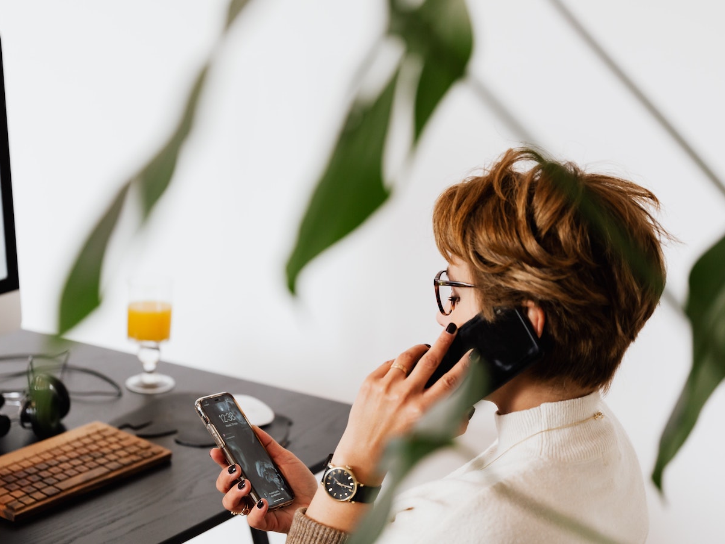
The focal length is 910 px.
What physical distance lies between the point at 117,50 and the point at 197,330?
749 mm

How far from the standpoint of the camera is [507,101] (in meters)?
1.86

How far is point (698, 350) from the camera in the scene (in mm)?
213

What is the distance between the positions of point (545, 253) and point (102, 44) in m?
1.75

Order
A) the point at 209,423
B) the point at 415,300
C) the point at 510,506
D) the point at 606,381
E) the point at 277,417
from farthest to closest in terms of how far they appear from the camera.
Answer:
the point at 415,300, the point at 277,417, the point at 209,423, the point at 606,381, the point at 510,506

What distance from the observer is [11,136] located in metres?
2.51

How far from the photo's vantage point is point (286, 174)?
213 cm

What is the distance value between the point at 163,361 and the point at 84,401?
0.26 m

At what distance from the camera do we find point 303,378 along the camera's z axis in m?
2.24

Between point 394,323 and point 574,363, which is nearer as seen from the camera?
point 574,363

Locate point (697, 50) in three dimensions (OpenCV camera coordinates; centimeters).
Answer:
(63, -41, 171)

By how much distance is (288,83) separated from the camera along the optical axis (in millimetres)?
2071

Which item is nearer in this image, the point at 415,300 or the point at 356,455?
the point at 356,455

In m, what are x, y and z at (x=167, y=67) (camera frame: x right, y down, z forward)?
(-0.49, -0.51, 2.26)

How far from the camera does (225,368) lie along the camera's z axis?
234 cm

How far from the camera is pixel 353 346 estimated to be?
2152mm

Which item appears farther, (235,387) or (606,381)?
(235,387)

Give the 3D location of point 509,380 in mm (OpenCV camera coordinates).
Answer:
(153, 113, 950)

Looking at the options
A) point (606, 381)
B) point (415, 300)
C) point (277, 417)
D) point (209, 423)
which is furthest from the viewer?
point (415, 300)

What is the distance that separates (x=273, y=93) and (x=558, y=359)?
1291 mm

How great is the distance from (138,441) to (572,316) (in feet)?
2.24

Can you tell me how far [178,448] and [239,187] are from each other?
38.2 inches

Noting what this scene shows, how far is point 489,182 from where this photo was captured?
0.98 meters
